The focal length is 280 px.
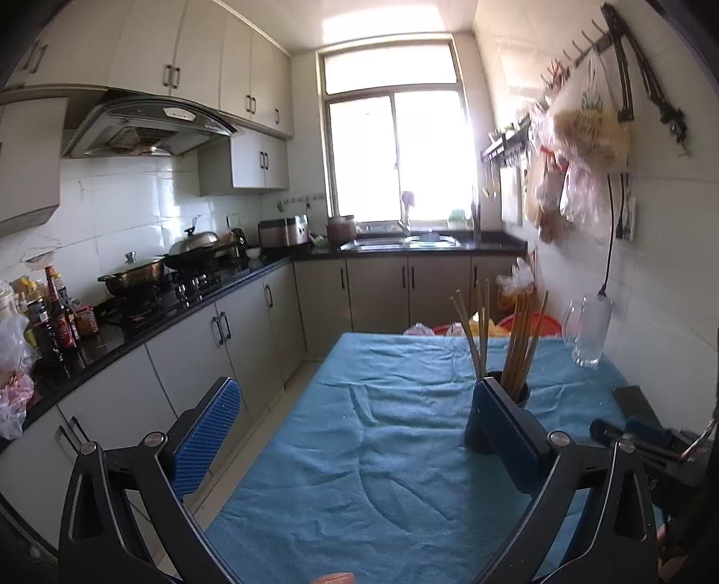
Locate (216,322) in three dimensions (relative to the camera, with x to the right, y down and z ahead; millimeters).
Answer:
(-591, 98, 1051)

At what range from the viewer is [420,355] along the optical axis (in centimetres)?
61.1

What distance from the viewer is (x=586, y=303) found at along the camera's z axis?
1.491 ft

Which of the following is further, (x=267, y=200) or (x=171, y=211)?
(x=267, y=200)

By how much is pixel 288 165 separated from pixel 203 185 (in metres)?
0.806

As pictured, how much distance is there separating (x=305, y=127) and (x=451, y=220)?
1400 mm

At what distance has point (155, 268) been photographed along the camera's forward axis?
0.901m

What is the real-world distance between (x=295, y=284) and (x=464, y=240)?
1153 mm

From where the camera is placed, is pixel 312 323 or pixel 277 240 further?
pixel 312 323

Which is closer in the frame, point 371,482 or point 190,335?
point 371,482

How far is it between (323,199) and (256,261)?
81.8cm

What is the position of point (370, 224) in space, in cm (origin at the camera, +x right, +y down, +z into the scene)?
(10.6, -60.7, 217.8)

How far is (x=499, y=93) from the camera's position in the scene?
1.305m

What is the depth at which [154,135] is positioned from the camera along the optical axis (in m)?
0.834

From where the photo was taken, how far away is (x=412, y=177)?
197.7 cm

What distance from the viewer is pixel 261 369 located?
4.574 feet

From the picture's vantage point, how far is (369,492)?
29.2 centimetres

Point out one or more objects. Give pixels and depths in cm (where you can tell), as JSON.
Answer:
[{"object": "chopsticks", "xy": [517, 342], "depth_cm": 34.3}, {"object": "holder", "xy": [517, 395]}]
